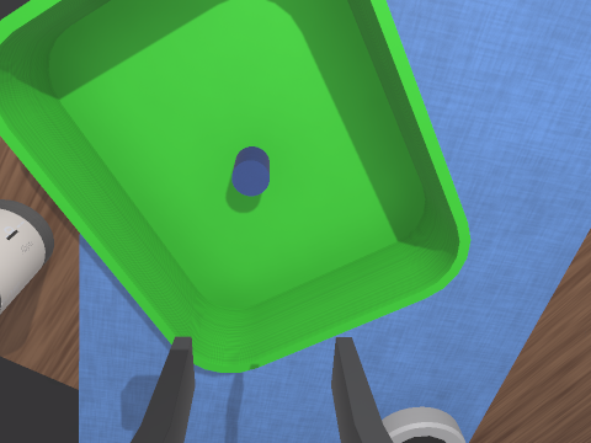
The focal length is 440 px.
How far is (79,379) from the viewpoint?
385 millimetres

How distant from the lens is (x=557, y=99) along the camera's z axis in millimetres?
299

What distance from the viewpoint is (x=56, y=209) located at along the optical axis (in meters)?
0.313

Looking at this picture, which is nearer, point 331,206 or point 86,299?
point 331,206

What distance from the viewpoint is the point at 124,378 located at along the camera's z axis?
1.268 ft

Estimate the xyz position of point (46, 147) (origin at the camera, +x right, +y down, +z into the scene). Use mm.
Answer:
(-141, -42, 243)

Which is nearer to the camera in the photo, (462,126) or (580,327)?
(462,126)

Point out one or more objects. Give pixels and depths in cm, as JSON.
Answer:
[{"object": "cylinder", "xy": [251, 171], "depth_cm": 27.3}, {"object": "bin", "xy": [174, 137], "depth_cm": 29.2}]

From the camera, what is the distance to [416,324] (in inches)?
14.81

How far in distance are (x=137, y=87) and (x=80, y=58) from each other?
37 mm

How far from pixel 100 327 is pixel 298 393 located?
18.5cm

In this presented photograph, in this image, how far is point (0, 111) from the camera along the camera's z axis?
21.8cm

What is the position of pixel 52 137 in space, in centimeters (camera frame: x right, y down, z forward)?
(-14.3, -5.0, 25.3)

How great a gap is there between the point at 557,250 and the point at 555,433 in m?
0.218

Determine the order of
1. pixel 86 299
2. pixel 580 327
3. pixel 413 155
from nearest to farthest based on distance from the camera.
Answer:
pixel 413 155 → pixel 86 299 → pixel 580 327

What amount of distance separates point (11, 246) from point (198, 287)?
132 mm

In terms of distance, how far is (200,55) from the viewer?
0.271 m

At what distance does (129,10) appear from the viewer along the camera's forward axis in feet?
0.844
